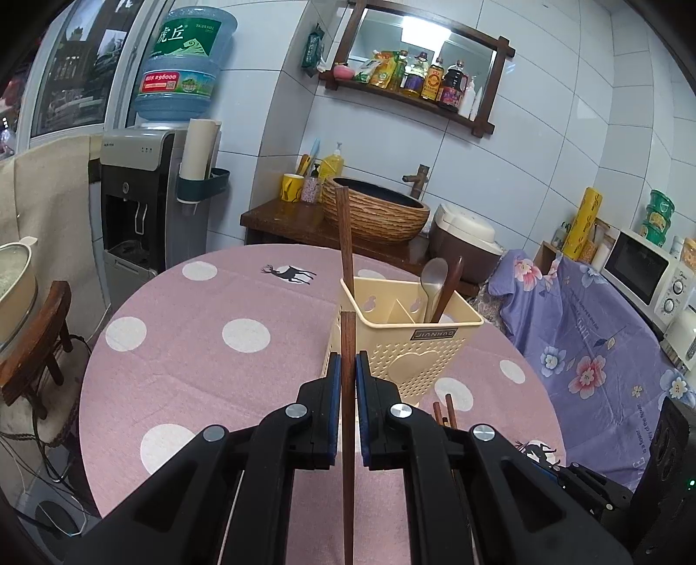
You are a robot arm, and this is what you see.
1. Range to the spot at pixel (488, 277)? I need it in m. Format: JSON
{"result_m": 0.793}
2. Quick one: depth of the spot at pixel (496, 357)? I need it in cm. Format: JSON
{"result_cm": 47.6}
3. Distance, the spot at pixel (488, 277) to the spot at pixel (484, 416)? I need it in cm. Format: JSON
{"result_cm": 57.7}
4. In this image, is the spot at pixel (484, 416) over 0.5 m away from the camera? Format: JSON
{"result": false}
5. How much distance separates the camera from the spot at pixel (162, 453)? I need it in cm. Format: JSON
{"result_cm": 17.7}
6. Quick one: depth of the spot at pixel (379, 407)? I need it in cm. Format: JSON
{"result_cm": 8.4}
